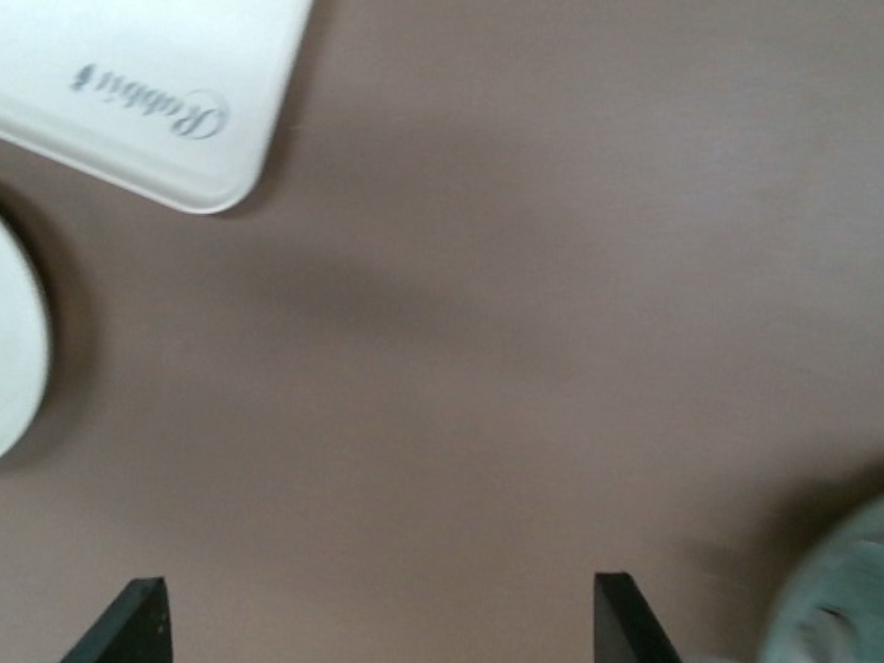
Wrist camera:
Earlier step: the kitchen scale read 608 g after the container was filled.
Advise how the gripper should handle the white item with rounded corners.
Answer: Grip it gently by its edges to avoid scratching or denting its smooth surface.
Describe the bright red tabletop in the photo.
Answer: The tabletop isn't bright red; it is a plain, dull brownish colour with soft shadows.
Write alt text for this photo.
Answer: A gripper's view of a brownish tabletop with a few pale objects partly visible at the edges of the frame.
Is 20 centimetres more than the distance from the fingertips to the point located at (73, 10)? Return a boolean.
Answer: False
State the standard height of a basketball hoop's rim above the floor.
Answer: 10 feet (about 3.05 m)
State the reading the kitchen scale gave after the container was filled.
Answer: 608 g
